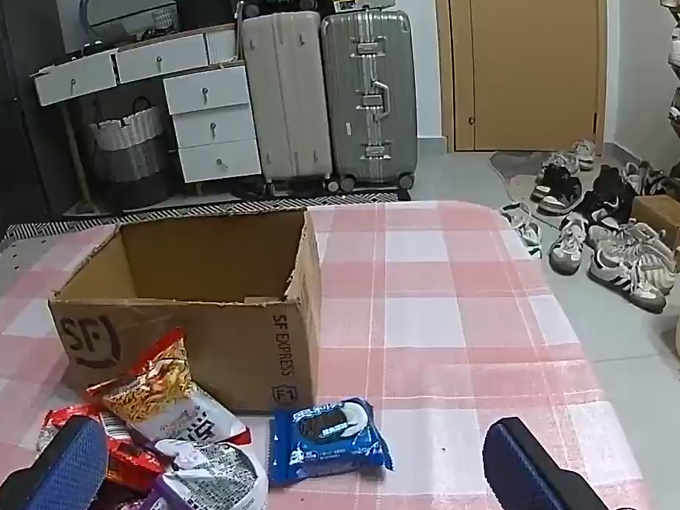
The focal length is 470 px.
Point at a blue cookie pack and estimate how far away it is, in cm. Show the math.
Pixel: (326, 439)
Edge pixels: (269, 448), (378, 432)
Apparent size = √((378 − 269)² + (448 − 432)²) = 110 px
True size ≈ 8.4 cm
Depth = focal length × true size / apparent size = 470 × 8.4 / 110 = 35.9 cm
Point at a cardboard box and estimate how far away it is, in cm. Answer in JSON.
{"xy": [233, 280], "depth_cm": 51.8}
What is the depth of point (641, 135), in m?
2.403
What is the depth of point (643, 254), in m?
1.320
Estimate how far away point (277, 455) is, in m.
0.340
